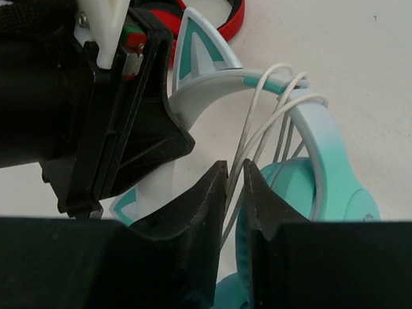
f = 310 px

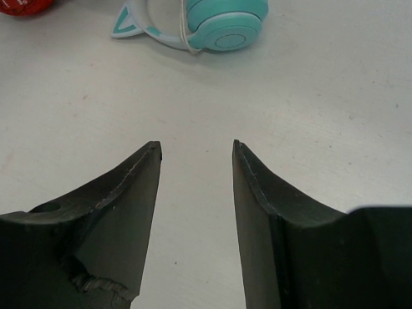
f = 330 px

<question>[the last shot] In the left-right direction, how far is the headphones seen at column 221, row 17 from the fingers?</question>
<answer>1.8 cm right or so.</answer>
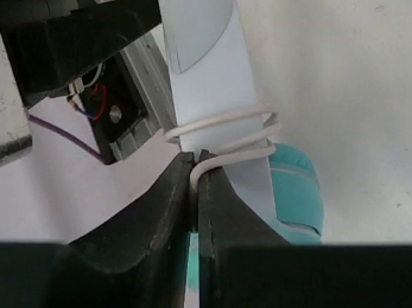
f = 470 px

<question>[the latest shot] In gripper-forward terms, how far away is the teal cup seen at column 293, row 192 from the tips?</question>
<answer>1.6 cm ahead.</answer>
